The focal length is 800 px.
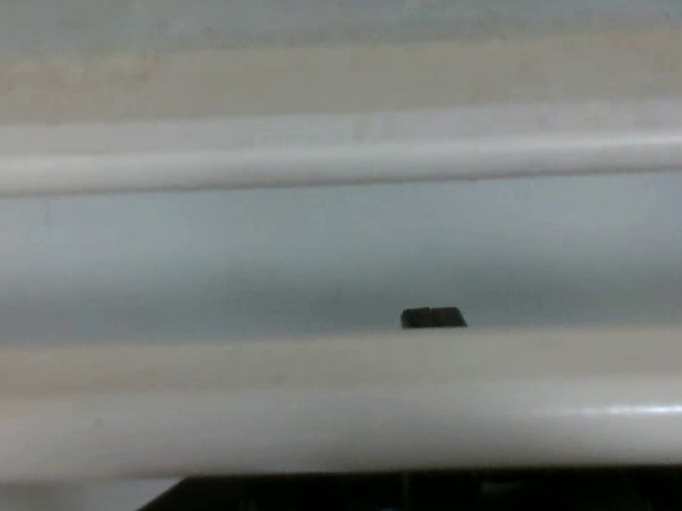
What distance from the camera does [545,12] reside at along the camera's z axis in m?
0.311

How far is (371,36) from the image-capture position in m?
0.308

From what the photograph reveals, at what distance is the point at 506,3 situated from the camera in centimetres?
31.1

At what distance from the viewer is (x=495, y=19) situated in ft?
1.020

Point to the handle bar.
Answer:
[307,411]

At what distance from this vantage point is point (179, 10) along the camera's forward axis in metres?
0.305

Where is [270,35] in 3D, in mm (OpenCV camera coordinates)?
(-27, -83, 306)

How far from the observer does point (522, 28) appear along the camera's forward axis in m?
0.311

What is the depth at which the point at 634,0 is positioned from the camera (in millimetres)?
313

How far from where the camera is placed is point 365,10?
308 millimetres

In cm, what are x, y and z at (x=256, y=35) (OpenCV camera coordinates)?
(-3.2, -8.3, 30.6)
